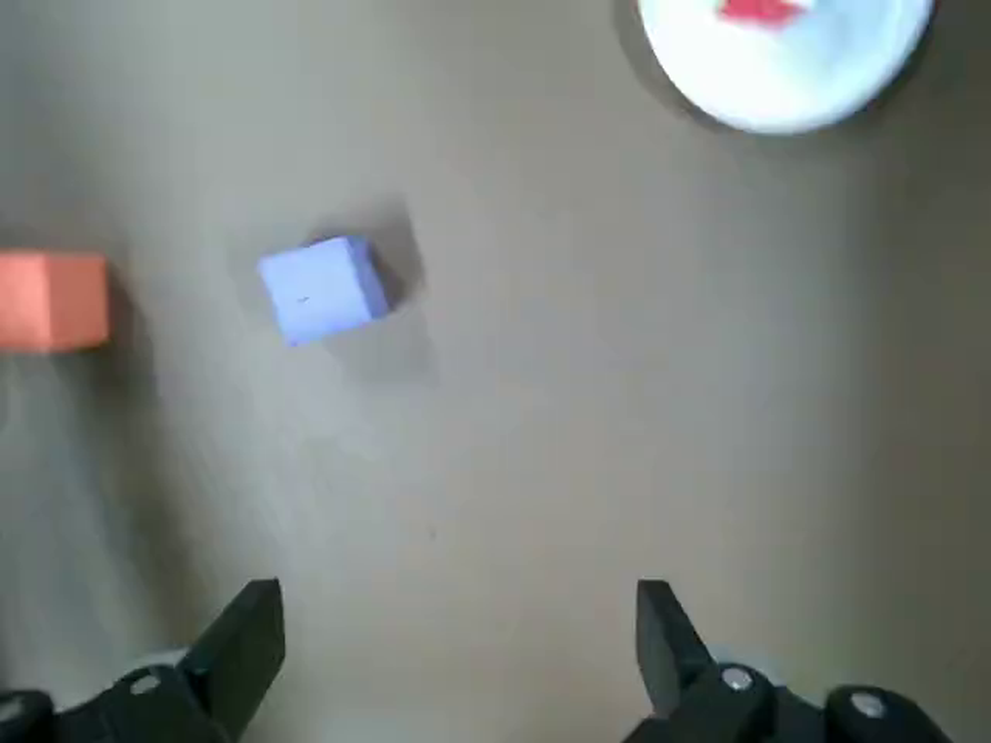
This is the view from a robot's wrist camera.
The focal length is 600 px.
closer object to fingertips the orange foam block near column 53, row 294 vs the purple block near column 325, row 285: purple block
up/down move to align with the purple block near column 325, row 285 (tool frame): up 8.4 cm
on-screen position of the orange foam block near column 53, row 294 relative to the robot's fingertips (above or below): above
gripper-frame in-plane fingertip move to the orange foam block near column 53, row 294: left 29.2 cm, then up 7.9 cm
